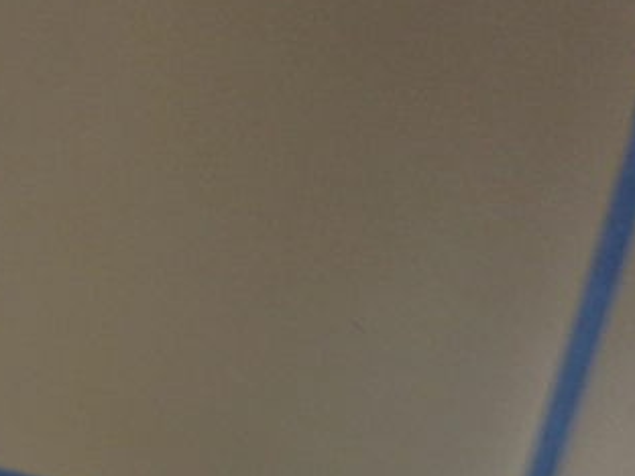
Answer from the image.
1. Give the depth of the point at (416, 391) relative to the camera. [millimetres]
about 290mm
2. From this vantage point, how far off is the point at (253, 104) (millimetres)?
about 273mm
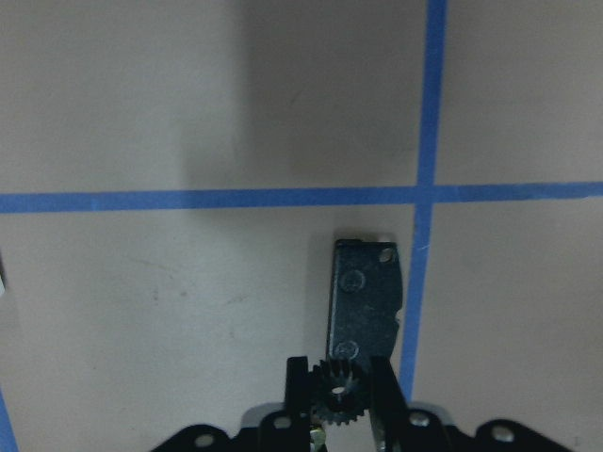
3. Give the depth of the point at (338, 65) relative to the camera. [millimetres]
about 200mm
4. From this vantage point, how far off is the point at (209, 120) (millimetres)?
about 201mm
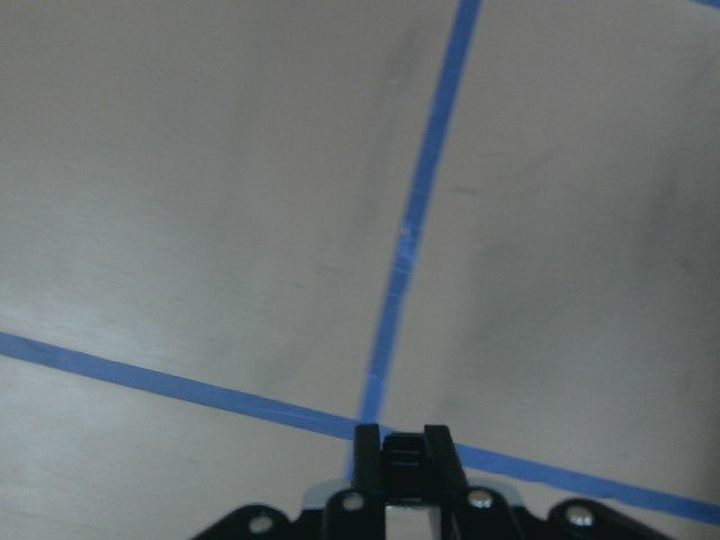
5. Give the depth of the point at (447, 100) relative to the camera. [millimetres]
about 235mm
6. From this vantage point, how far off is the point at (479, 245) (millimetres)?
about 240mm
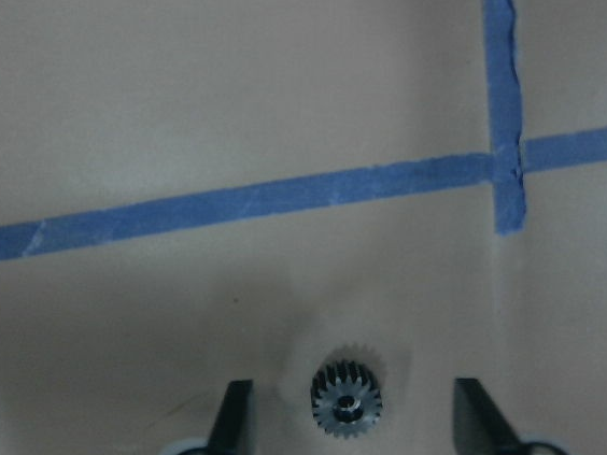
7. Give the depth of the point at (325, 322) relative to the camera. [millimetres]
about 158mm
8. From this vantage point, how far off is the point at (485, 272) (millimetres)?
about 155mm
